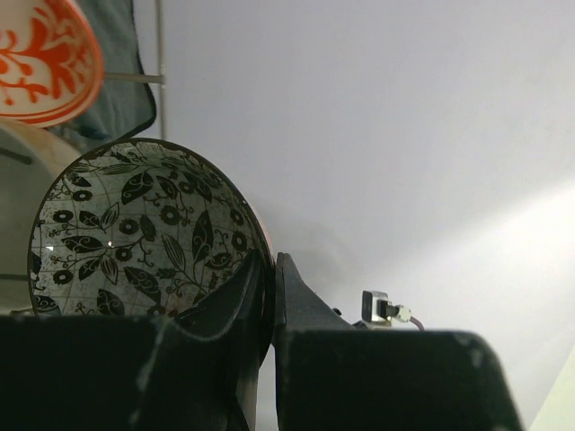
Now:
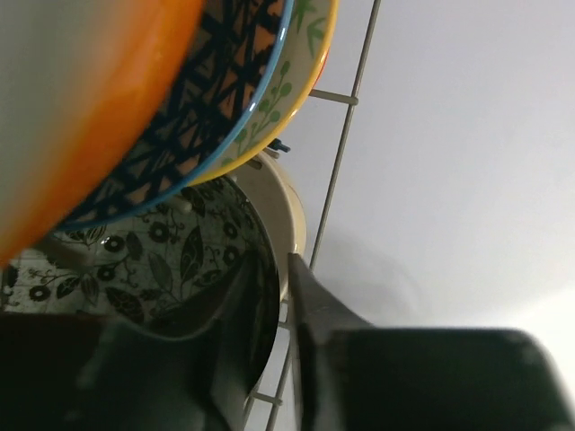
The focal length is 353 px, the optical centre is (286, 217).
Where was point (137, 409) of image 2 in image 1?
on the gripper
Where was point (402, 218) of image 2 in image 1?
[318, 183]
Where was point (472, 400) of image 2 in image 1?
on the gripper
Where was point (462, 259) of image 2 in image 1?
[382, 214]
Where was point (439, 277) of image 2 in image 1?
[365, 235]
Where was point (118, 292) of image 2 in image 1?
moved
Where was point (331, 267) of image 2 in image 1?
hidden
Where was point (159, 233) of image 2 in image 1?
moved
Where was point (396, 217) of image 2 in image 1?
[313, 183]
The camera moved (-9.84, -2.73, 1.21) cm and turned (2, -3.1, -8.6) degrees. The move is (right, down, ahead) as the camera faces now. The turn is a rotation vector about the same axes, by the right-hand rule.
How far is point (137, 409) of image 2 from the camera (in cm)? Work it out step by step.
In image 1: it moves with the camera, so can't triangulate
Depth by eye ≈ 3.6 cm
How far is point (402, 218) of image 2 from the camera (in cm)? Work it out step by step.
In image 1: (318, 183)
Lens distortion: small
With the camera's turn undone = (318, 183) rotated by (-2, 3.1, 8.6) degrees = (341, 202)
Shift in x = 341 - 402 = -61 px
Pixels from centre = 341 - 286 = 55 px
Depth = (focal length · move right - pixels from centre · move ahead) / shift = (353 · (-9.84) - 55 · 1.21) / (-61) = (-3473.52 - 66.55) / (-61) = -3540.07 / (-61) = 58.0 cm
